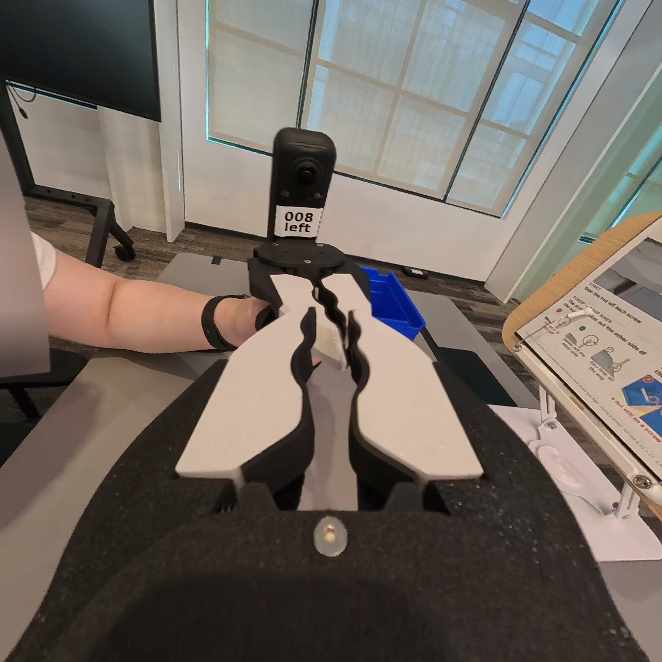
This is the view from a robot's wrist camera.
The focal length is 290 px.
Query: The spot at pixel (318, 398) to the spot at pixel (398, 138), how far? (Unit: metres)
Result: Looks like 2.937 metres.
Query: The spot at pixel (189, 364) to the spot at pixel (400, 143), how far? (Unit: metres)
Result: Looks like 2.965 metres.
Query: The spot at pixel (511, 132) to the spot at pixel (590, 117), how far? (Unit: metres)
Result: Looks like 0.630 metres.
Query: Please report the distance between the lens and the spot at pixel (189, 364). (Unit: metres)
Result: 0.430 metres.
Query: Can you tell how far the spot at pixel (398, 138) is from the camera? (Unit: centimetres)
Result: I'd say 264.2 centimetres.
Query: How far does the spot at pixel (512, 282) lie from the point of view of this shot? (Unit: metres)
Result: I'd say 3.166 metres.
